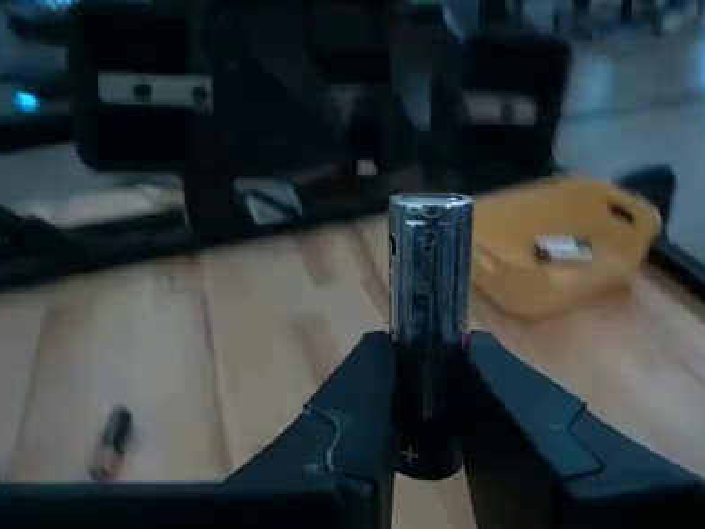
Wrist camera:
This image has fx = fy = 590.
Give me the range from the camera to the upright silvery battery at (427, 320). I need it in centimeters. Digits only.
9.4
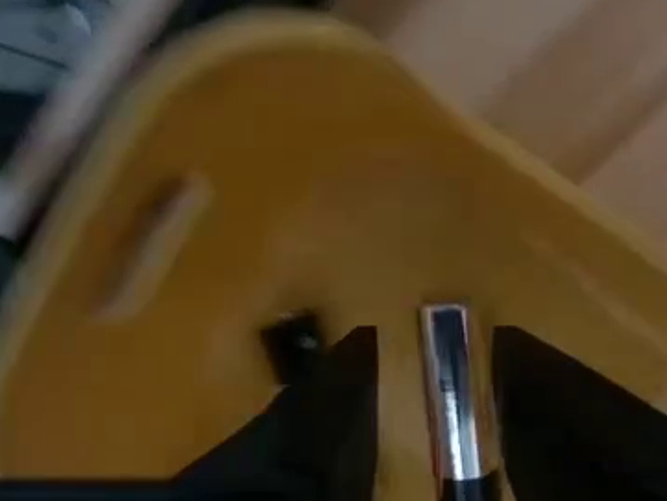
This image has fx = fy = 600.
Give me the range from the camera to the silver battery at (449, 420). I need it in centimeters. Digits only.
11.3
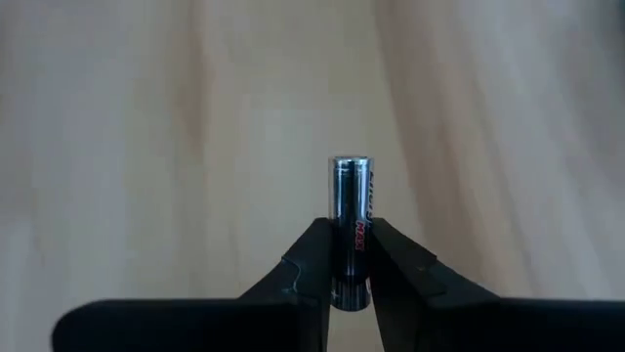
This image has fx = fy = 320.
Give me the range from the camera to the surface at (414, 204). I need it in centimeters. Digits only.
16.4
